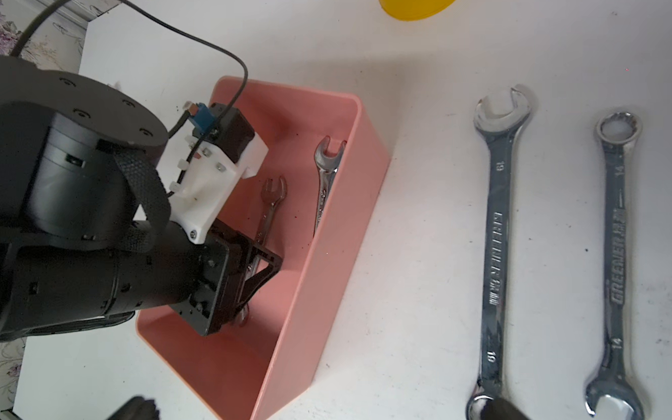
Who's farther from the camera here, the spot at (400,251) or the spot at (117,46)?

The spot at (117,46).

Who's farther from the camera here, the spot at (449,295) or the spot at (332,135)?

The spot at (332,135).

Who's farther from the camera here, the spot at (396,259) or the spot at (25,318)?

The spot at (396,259).

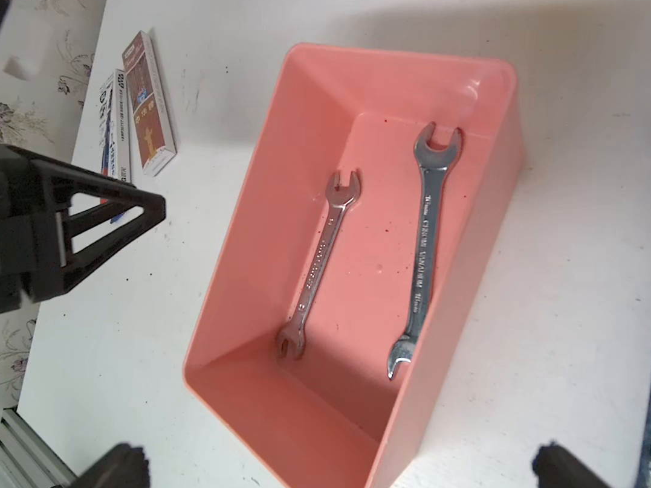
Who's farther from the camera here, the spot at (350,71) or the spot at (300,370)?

The spot at (300,370).

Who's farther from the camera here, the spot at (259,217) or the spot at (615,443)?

The spot at (259,217).

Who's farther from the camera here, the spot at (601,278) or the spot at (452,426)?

The spot at (452,426).

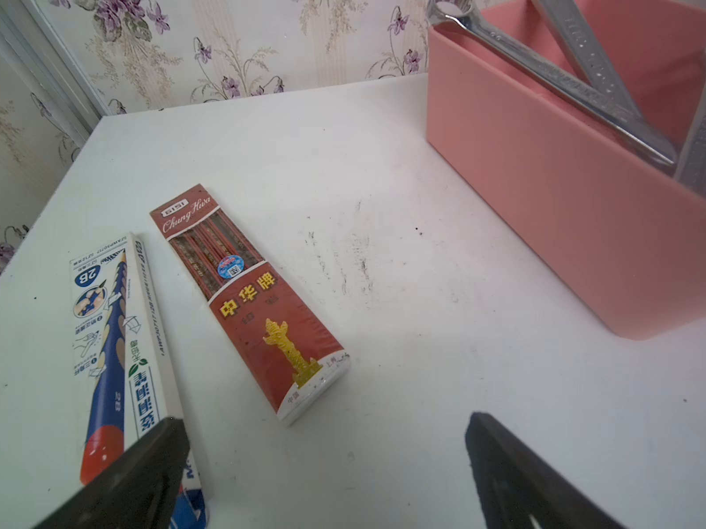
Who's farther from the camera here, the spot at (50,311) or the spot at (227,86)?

The spot at (227,86).

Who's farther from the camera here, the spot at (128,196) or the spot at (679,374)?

The spot at (128,196).

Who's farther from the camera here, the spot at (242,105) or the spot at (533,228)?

The spot at (242,105).

